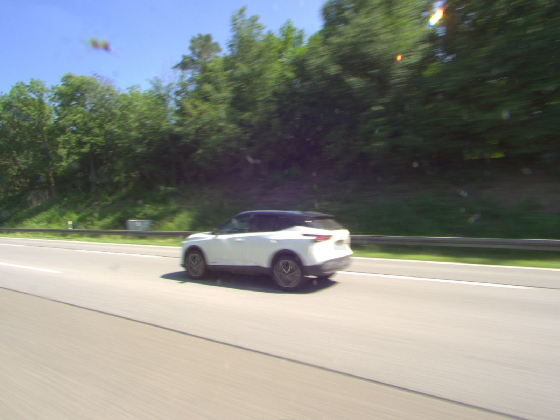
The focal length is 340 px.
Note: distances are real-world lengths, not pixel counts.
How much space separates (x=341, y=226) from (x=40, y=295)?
6005 millimetres

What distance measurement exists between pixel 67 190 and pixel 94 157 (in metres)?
8.45

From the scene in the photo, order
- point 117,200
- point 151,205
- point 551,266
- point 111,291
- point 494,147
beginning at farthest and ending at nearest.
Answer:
point 117,200 > point 151,205 > point 494,147 > point 551,266 > point 111,291

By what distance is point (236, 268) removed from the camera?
768 cm

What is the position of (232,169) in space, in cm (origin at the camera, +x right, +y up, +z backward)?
(-426, 352, -3123)

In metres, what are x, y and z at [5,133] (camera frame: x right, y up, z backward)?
(-33.56, 8.99, -42.91)

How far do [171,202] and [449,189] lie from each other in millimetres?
21419

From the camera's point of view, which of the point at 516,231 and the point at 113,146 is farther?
the point at 113,146

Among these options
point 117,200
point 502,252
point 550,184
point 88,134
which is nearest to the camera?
point 502,252

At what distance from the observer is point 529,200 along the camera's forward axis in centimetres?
1463

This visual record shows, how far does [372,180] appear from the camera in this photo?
21.3 meters

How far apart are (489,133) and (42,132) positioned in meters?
49.5

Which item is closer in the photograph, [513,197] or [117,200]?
[513,197]

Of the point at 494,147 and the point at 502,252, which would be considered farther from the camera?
the point at 494,147

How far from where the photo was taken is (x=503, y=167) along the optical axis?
17534mm

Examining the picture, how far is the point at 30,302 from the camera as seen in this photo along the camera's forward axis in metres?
6.17

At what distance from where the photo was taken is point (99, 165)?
44947mm

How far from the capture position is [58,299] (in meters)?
6.40

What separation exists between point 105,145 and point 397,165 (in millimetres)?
34042

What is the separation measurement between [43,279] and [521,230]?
16.3 m

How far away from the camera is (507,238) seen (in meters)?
13.3

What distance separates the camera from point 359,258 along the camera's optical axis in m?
6.28

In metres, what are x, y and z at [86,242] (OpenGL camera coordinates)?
(-12.09, -1.95, -21.67)
